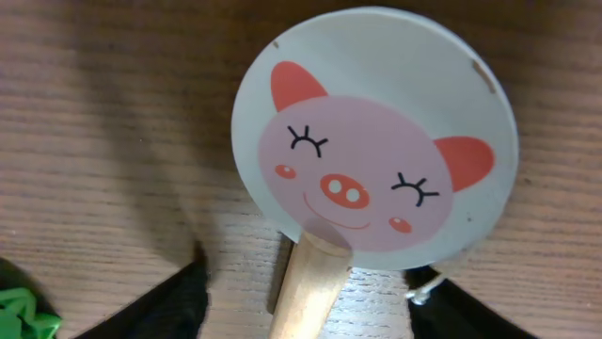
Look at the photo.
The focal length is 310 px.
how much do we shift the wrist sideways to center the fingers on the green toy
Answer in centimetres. Approximately 8.9 cm to the left.
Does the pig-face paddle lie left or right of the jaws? From what I can see, right.
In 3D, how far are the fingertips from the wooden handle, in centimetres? 2.5 cm from the fingertips.
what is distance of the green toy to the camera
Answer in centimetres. That's 9.7 cm.
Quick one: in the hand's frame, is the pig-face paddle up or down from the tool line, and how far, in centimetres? Move 5.4 cm up.
